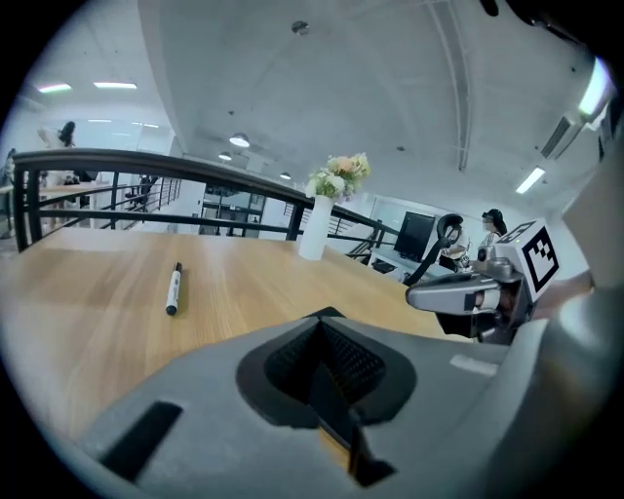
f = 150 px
(1) Estimate the distance between the camera and the spot at (294, 114).
Solution: 2.92 metres
(2) camera to the spot at (278, 247) distance pls
Solution: 0.60 metres
(3) Compared with the spot at (428, 239), is the spot at (223, 251) farther from the camera? Answer yes or no.
Solution: no
(4) Checking: how far is the spot at (390, 119) from my camera right now?
Solution: 2.42 metres
(5) Find the depth of the spot at (416, 257).
Solution: 1.33 metres
